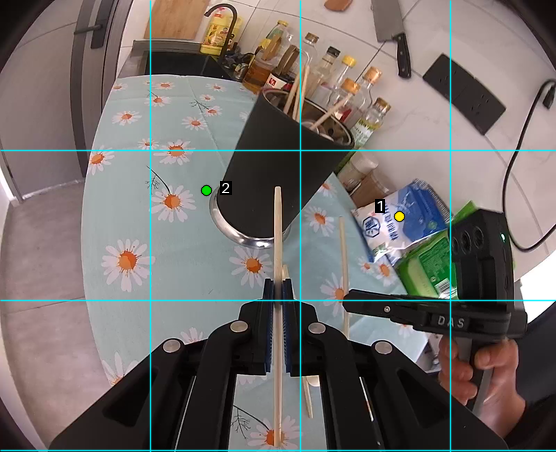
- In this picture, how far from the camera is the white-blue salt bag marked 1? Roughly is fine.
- About 14 inches.
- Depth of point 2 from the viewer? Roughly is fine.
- About 11 inches.
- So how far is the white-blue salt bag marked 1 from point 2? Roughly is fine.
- About 13 inches.
